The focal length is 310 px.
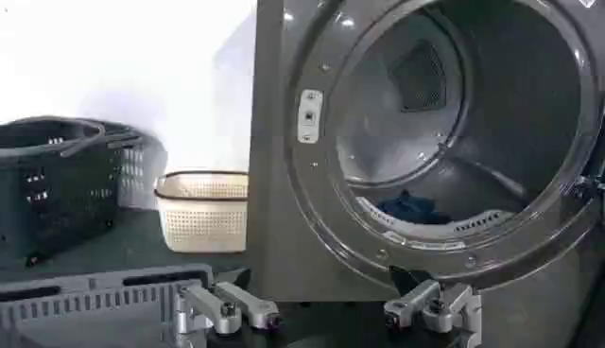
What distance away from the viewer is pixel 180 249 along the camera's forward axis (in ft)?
1.801

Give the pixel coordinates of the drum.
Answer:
(454, 123)

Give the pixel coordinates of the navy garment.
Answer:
[411,208]
